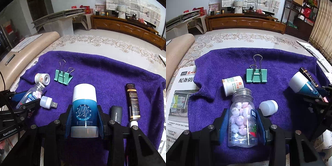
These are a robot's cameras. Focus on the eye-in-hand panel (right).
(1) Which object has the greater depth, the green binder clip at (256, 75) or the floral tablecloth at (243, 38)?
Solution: floral tablecloth
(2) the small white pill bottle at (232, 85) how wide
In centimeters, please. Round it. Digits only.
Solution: 3
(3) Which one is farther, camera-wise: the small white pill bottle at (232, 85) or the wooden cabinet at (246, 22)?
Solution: wooden cabinet
